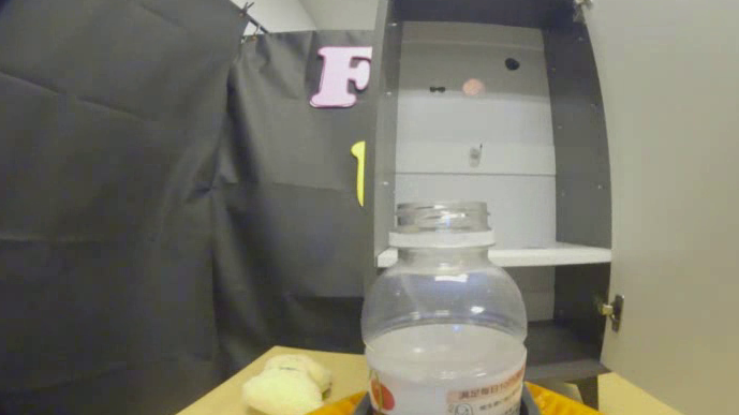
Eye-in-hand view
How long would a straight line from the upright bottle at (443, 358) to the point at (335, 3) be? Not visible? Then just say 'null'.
3267 mm
